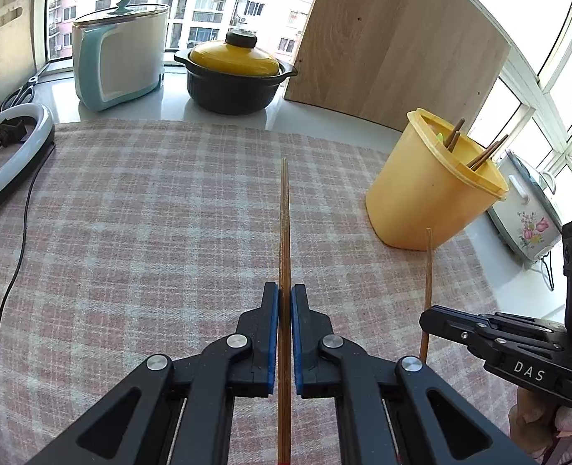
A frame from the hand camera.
From the camera, how far is the spot at x=198, y=394?
A) 1.0 inches B) 2.1 inches

B) 2.1 inches

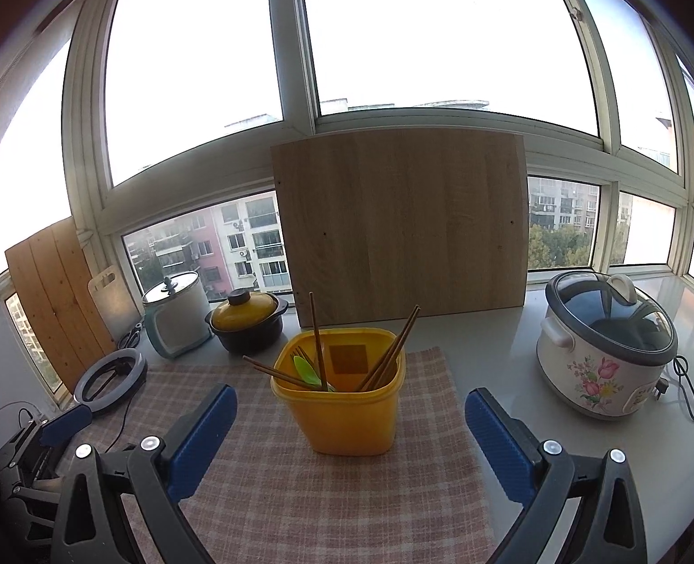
From the camera, how far is the spot at x=295, y=292?
A) 23.8 inches B) 11.4 inches

A) 23.8 inches

